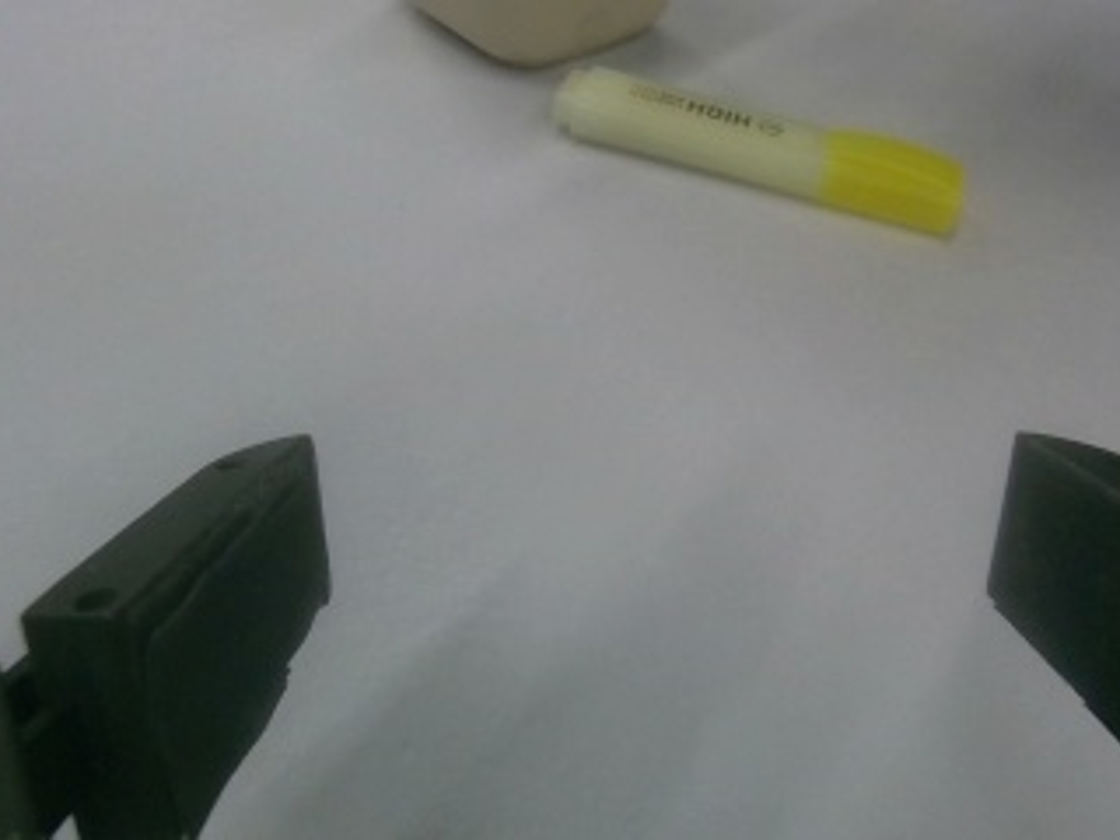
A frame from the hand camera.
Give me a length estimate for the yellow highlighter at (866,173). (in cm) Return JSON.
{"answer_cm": 11.9}
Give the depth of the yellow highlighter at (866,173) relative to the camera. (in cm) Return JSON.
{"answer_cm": 21.3}
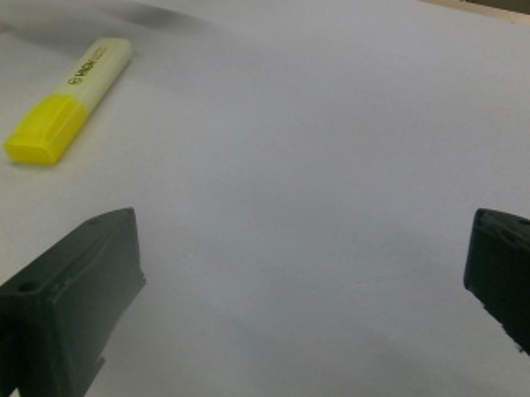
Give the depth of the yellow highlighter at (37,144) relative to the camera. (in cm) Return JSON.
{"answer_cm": 16.8}
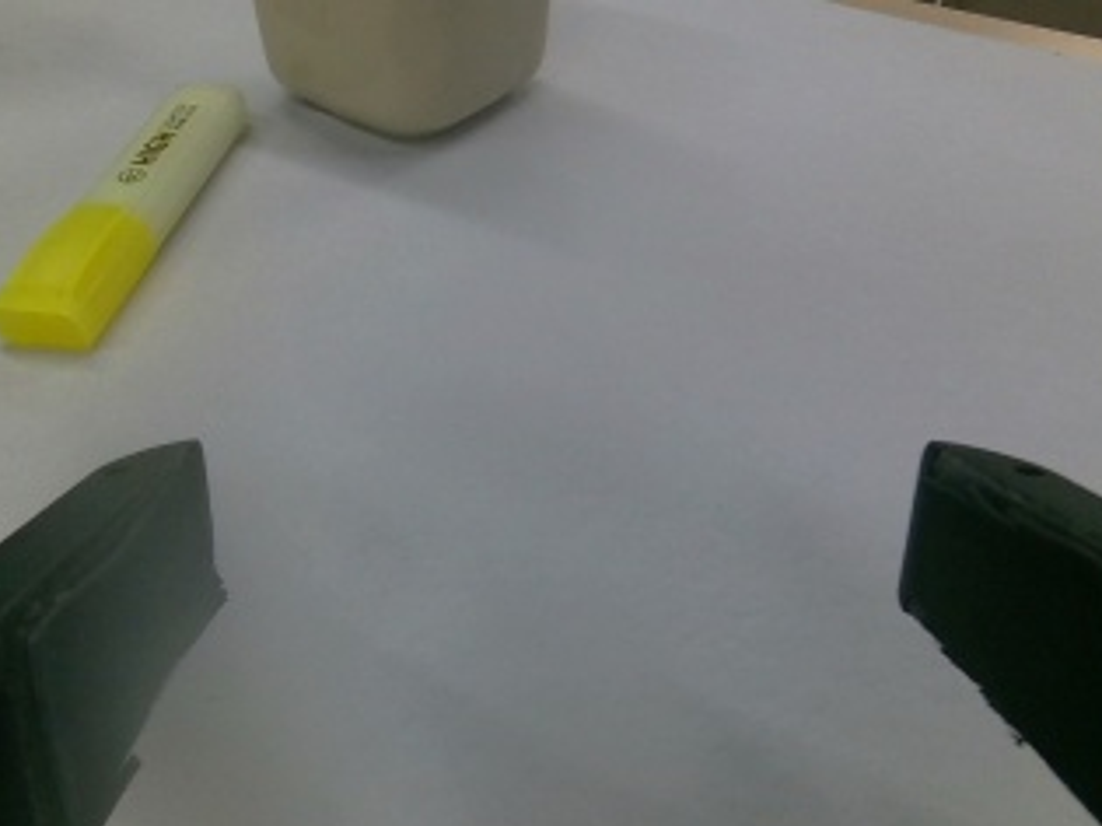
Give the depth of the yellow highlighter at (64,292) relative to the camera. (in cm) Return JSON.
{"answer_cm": 17.2}
